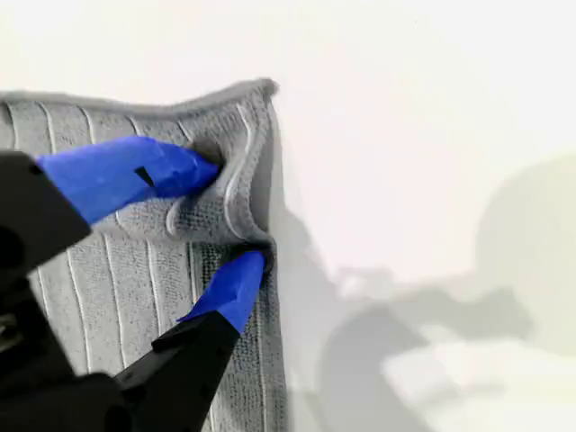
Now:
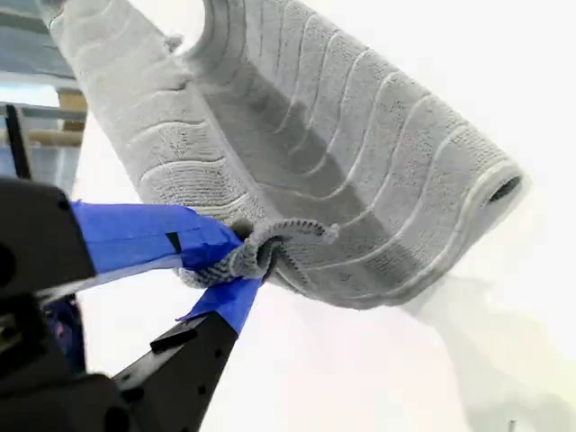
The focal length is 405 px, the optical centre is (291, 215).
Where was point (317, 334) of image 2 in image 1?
out of view
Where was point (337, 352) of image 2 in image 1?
out of view
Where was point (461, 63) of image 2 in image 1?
[297, 333]
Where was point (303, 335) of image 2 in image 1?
out of view
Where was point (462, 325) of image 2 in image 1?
out of view
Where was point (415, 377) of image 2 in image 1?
out of view
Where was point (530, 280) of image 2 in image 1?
out of view
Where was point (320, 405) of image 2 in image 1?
out of view
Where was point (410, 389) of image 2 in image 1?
out of view
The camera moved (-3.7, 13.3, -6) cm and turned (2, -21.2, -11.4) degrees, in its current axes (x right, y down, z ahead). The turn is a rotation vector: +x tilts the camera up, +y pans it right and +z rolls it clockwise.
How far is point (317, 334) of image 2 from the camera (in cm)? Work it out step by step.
Match in image 1: out of view, so can't triangulate
Estimated depth ≈ 27.3 cm
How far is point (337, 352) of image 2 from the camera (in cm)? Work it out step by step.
Match in image 1: out of view, so can't triangulate
Estimated depth ≈ 26.1 cm
